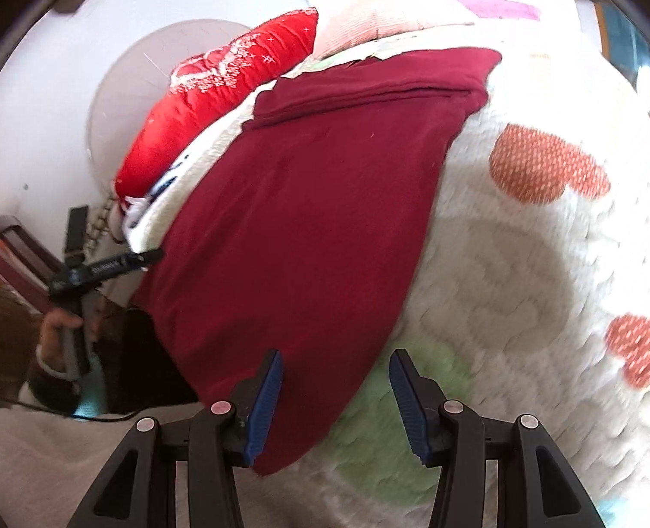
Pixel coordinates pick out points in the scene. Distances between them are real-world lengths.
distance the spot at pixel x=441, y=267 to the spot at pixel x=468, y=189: 6.1 cm.
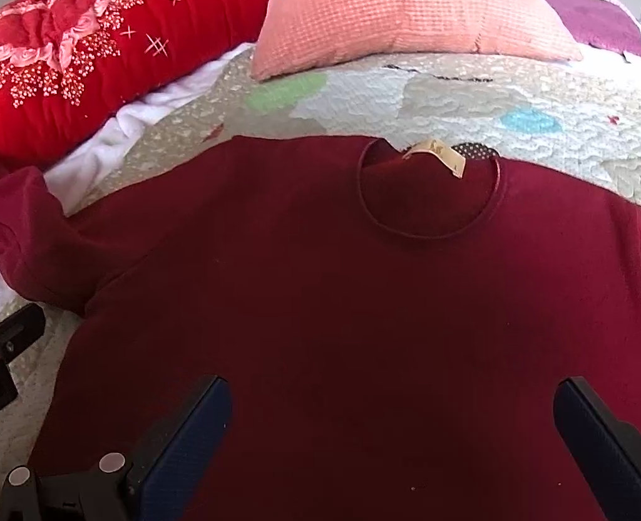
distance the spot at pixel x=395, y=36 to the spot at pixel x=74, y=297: 41.3 cm.
